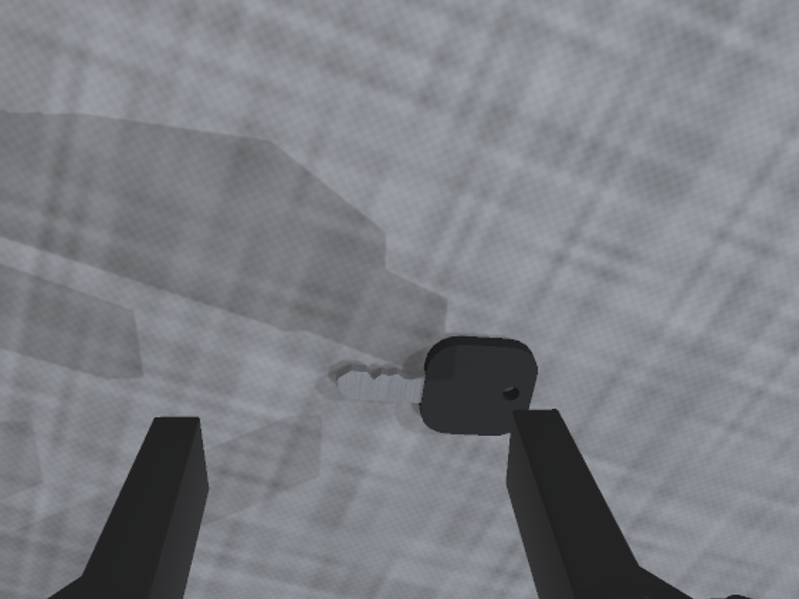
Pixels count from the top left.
What's the approach-axis offset to the key from the fingertips?
1.1 inches ahead.

The gripper needs to line up with the key; what side-to-side move does that take?
That's 0.9 inches right.

am I lined up on the spot at (544,0) to within 1 inch
Yes or no?
no

Could you tell me the side and height adjustment to line the gripper up with the spot at (145,254)?
Shift 1.8 inches left and 1.2 inches up.

How far is the spot at (29,169) from the end of the gripper fingers?
About 3.4 inches.

What's the camera's distance to the spot at (544,0)?
Somewhere near 5.4 inches.

